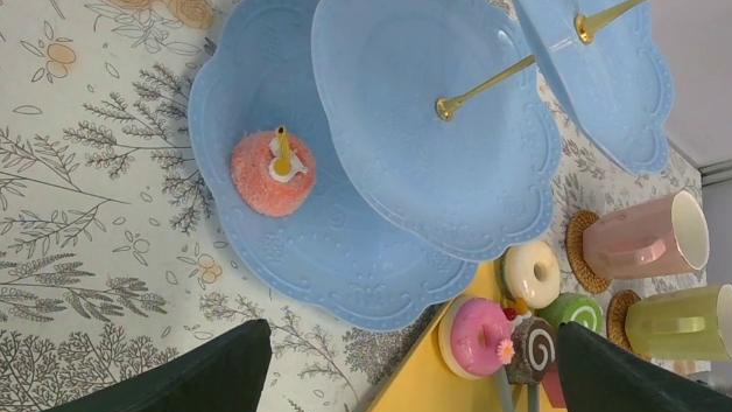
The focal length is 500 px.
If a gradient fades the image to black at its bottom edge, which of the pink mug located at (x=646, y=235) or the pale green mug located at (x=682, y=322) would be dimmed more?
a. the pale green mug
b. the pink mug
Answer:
a
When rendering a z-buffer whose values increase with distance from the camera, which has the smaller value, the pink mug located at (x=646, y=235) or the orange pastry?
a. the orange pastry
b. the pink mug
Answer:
a
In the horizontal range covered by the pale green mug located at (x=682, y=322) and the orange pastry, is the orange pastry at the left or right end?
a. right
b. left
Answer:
b
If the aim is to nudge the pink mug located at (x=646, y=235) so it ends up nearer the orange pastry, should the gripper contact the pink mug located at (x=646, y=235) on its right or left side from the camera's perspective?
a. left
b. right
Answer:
b
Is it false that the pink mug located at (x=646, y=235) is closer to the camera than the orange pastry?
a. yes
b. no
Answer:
a
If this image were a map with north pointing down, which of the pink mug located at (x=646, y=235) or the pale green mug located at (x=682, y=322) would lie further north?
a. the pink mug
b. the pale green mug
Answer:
b
